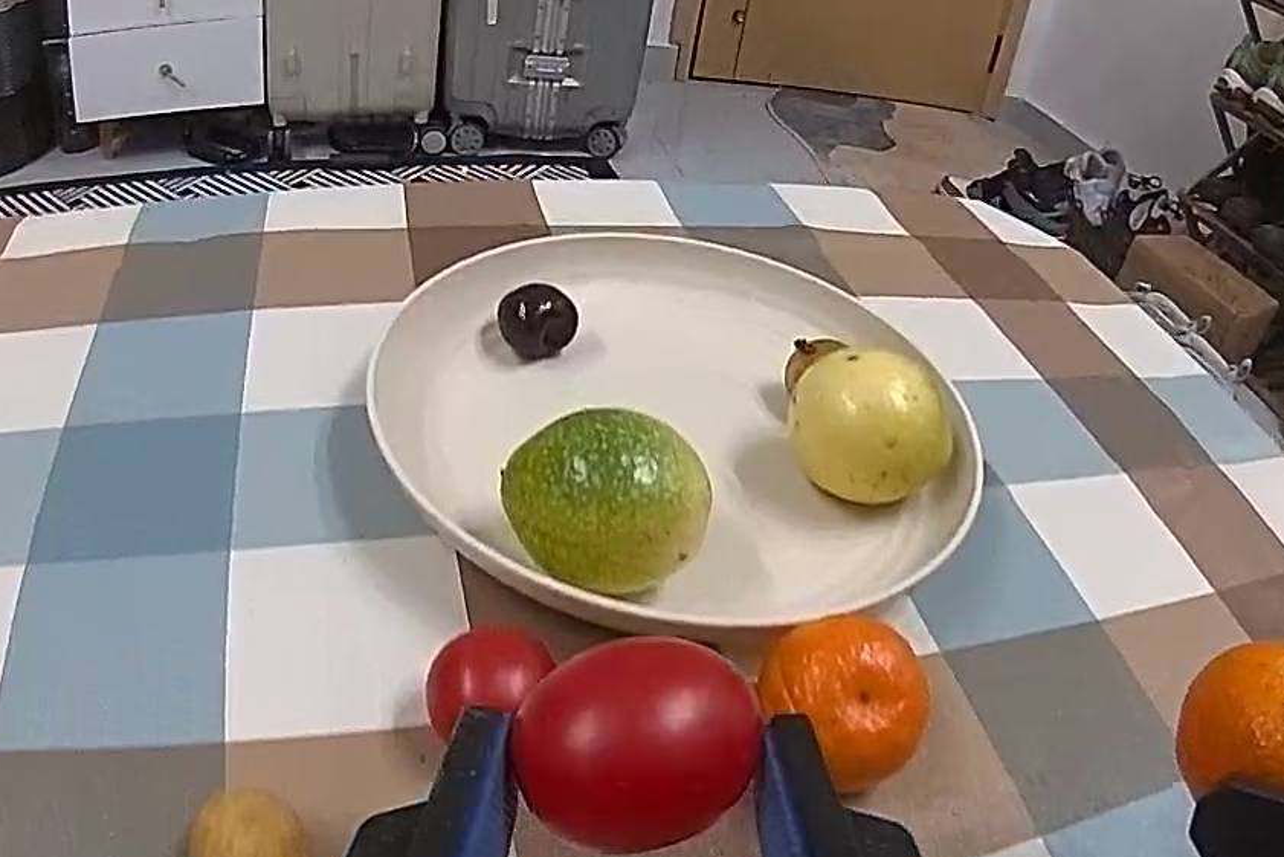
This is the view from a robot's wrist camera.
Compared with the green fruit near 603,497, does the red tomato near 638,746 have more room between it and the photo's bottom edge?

no

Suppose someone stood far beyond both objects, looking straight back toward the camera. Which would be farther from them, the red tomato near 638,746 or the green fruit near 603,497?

the red tomato

